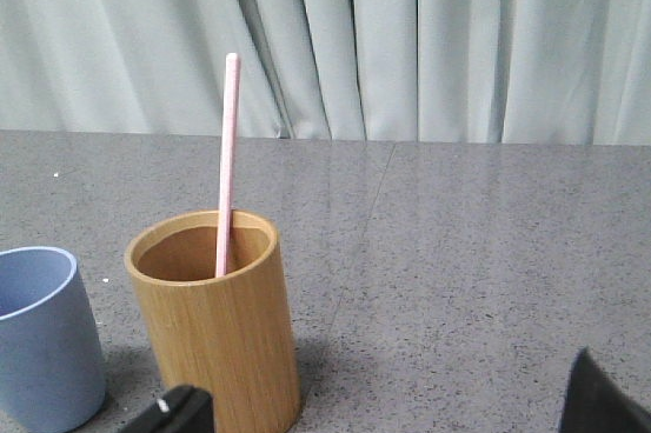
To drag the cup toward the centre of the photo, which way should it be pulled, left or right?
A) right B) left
A)

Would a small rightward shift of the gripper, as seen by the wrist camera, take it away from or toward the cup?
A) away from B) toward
A)

